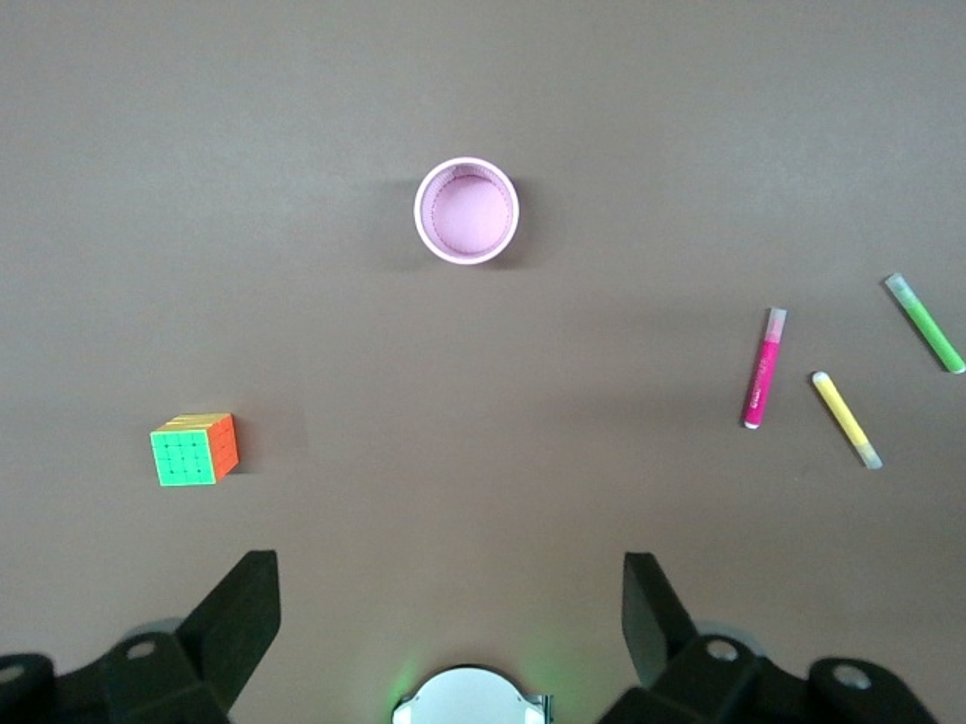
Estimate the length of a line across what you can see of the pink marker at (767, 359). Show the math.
Physical size ≈ 12.9 cm
Edges: (750, 427), (780, 310)
Size in pixels = √((780 - 750)² + (427 - 310)²) = 121 px
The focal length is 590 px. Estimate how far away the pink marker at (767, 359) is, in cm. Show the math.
Depth = focal length × physical size / size in pixels = 590 × 12.9 / 121 = 62.9 cm
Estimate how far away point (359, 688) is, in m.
0.723
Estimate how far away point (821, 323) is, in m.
0.621
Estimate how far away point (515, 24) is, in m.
0.556
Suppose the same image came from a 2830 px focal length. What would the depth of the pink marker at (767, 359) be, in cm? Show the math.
Depth = focal length × physical size / size in pixels = 2830 × 12.9 / 121 = 301.7 cm
